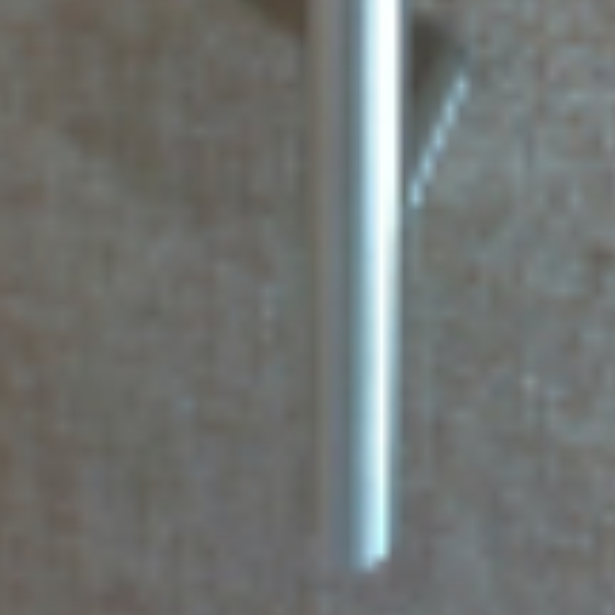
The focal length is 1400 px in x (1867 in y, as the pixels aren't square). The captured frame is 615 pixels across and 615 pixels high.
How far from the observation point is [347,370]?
165mm

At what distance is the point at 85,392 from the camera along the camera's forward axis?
234 millimetres

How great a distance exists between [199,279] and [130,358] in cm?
1.8

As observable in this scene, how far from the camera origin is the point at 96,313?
0.226 metres

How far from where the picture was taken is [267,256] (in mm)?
212

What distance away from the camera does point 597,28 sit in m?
0.183

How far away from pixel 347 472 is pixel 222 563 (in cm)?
7.6

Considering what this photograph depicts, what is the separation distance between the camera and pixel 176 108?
0.676ft

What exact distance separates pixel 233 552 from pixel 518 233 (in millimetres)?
71

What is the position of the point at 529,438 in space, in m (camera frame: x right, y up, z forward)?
(0.034, -0.015, 0.213)

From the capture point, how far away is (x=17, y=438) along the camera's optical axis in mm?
243

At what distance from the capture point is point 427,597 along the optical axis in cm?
23.2

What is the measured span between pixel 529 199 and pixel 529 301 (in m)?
0.013

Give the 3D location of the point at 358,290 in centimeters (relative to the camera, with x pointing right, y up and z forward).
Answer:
(0.6, 0.1, 16.1)

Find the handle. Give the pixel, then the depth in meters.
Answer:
[358,74], 0.150 meters
